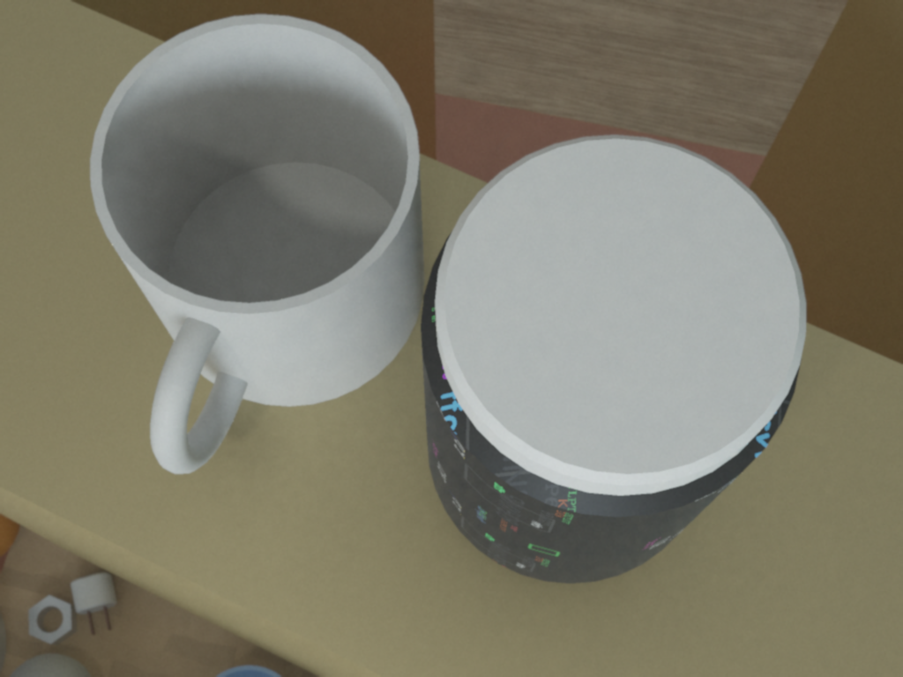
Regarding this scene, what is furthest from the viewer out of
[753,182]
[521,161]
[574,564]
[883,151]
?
[753,182]

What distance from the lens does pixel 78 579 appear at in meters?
1.011

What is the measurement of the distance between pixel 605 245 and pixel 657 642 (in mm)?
164

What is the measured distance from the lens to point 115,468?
42.4cm

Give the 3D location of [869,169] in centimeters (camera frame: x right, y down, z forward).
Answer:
(19.8, -8.0, 62.4)

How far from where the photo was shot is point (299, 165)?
45.3cm

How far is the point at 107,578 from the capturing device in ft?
3.331

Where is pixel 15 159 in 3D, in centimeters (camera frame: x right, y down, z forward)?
(-15.1, -6.2, 45.7)

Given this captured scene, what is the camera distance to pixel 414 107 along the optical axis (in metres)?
0.921

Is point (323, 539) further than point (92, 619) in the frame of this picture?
No

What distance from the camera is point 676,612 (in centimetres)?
41.1

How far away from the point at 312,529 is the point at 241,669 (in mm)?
541

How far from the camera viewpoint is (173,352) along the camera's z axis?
1.153ft

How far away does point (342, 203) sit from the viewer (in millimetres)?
449

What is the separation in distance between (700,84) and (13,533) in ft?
4.724

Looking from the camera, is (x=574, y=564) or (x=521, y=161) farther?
(x=574, y=564)

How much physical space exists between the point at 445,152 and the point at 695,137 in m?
1.027
